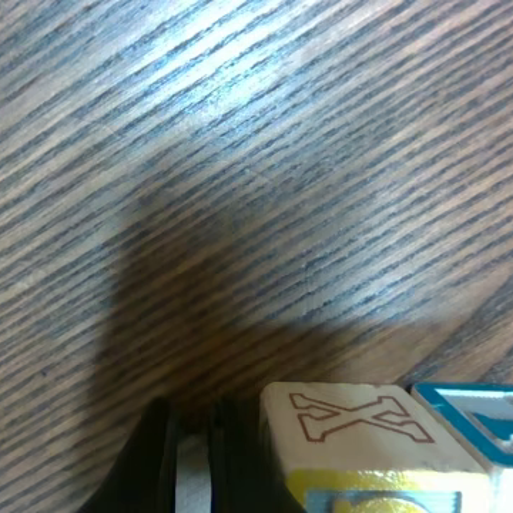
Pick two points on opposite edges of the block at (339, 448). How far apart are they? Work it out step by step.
True size ≈ 3.2 cm
Edges: (270, 448), (462, 448)
Size in pixels = 462 − 270 = 192 px
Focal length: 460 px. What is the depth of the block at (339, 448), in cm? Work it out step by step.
Distance from the camera = focal length × true size ÷ size in pixels = 460 × 3.2 ÷ 192 = 7.7 cm
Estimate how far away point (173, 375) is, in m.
0.10
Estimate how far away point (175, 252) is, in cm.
9.1
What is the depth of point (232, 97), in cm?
8.7
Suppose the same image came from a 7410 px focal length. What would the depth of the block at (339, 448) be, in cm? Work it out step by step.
Distance from the camera = focal length × true size ÷ size in pixels = 7410 × 3.2 ÷ 192 = 123.5 cm
